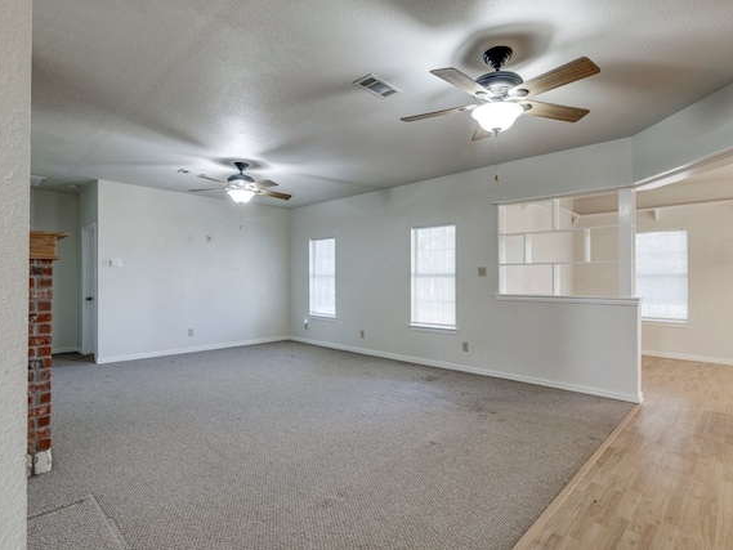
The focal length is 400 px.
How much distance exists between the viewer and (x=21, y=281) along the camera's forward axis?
0.62 metres

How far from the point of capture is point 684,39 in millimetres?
2218

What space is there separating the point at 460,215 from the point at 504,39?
2.99 metres

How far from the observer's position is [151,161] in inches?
189

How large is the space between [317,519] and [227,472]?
816mm

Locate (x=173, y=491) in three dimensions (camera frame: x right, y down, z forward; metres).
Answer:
(-1.10, 1.24, 2.36)

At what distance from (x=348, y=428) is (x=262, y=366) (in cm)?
257

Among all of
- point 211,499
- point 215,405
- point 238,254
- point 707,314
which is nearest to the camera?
point 211,499

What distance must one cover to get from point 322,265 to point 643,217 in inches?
211

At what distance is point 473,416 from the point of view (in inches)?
137

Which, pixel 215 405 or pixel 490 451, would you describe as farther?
pixel 215 405

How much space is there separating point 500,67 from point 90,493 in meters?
3.49

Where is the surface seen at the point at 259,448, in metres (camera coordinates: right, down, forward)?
(-0.76, 1.24, 2.90)

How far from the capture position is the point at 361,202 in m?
6.46

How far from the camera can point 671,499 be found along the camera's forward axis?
2165mm

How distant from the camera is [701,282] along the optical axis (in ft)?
18.6

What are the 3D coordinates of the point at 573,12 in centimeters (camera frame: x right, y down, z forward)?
(107, -136, 203)

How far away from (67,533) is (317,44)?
2.84m

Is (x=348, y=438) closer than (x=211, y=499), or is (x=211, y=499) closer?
(x=211, y=499)

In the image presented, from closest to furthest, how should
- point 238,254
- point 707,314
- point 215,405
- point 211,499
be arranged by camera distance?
point 211,499 < point 215,405 < point 707,314 < point 238,254

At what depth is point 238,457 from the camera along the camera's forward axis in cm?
277

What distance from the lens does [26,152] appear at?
0.63 metres

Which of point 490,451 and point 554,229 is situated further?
point 554,229
